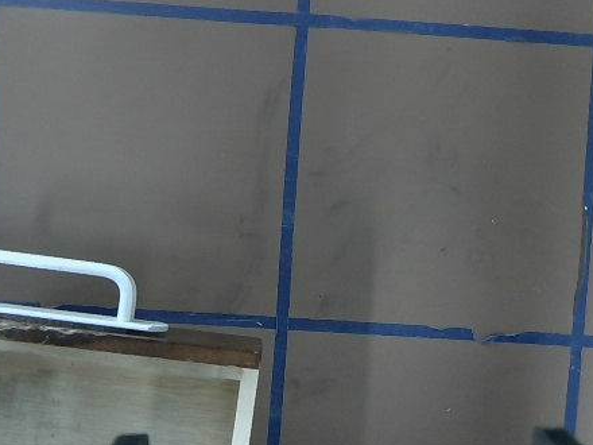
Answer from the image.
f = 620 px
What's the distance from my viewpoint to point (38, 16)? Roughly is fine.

about 19 inches

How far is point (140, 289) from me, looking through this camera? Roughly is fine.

about 20 inches

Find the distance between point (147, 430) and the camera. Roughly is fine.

about 15 inches

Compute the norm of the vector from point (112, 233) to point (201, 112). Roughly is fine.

about 5 inches

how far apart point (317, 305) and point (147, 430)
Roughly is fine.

about 7 inches

